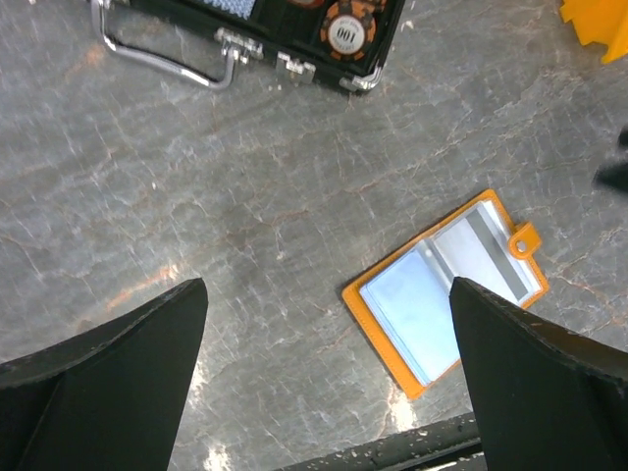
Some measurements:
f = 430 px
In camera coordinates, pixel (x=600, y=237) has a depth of 14.7 inches.
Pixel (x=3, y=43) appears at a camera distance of 12.1 inches.
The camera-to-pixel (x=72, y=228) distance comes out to 12.2 inches.
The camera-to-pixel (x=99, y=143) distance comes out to 12.4 inches.
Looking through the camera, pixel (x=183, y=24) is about 12.0 inches away.
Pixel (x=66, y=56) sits 12.3 inches from the camera.
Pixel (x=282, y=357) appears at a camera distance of 12.9 inches.
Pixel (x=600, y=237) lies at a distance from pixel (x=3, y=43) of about 19.8 inches.
